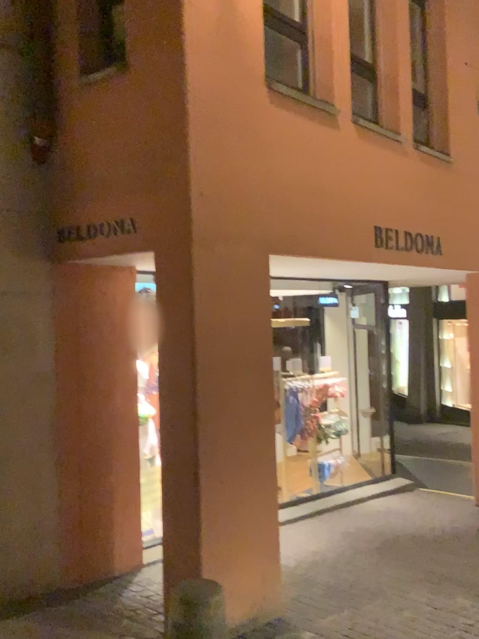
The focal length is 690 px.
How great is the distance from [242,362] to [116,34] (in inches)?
82.1

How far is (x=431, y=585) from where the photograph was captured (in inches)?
182

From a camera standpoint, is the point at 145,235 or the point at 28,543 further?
the point at 28,543

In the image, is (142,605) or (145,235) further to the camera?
(142,605)

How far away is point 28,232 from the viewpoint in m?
4.31

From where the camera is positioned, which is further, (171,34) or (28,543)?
(28,543)

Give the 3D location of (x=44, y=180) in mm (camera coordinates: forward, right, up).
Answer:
(4317, -1217, 871)

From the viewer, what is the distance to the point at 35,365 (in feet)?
14.4

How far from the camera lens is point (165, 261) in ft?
12.3

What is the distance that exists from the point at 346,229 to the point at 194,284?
1535 mm

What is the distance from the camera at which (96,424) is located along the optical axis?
4723 mm

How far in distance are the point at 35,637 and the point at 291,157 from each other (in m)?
3.20

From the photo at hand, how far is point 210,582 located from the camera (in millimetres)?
3483

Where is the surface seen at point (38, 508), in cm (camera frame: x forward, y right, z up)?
(439, -127, -119)

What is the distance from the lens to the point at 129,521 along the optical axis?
479 centimetres

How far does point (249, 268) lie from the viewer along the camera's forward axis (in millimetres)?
4190

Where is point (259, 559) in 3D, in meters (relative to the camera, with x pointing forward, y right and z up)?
(4.13, 0.12, -1.43)

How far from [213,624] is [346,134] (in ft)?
11.0

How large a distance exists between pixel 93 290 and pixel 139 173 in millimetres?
1212

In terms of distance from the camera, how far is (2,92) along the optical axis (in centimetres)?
418

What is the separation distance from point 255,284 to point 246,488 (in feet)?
3.99
